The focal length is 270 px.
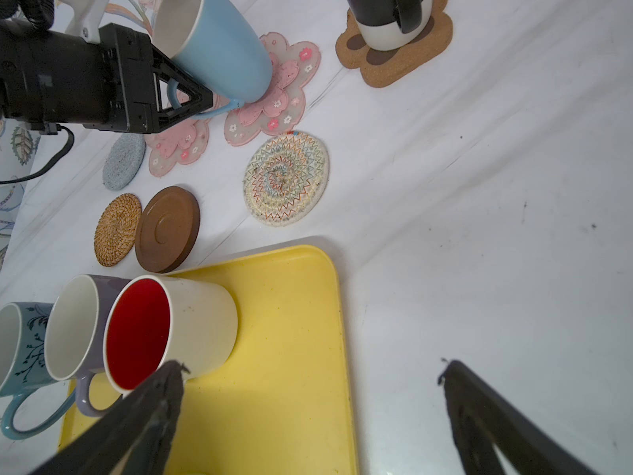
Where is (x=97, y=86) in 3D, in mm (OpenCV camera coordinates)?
(-160, -103, 185)

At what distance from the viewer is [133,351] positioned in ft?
0.788

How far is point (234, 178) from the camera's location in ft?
1.064

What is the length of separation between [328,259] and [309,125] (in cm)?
14.9

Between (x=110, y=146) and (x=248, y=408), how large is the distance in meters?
0.497

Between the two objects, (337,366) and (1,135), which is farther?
(1,135)

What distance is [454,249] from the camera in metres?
0.207

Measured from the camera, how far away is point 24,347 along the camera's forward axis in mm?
246

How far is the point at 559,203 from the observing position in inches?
7.34

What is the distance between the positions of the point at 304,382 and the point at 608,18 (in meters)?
0.354

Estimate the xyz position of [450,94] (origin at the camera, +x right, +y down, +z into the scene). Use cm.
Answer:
(11.9, -12.0, 23.4)

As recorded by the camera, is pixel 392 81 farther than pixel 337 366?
Yes

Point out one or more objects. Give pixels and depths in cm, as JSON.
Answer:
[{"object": "blue cup", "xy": [219, 44], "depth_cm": 23.5}]

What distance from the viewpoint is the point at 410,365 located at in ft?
0.666

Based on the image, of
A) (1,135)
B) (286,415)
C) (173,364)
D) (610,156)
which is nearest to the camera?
(173,364)

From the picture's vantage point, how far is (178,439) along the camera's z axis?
271 millimetres

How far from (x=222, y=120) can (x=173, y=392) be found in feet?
1.131

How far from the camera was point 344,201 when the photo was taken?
0.255m
